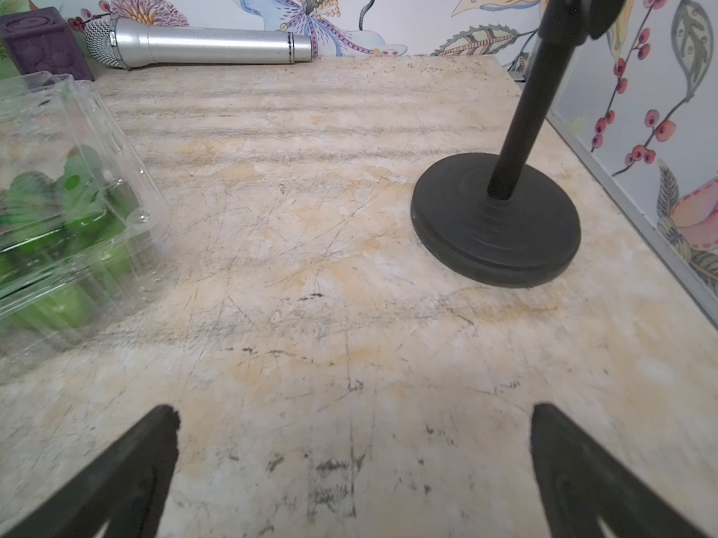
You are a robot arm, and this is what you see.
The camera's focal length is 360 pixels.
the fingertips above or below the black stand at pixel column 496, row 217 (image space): below
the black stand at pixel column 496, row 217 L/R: right
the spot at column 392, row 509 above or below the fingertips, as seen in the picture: below
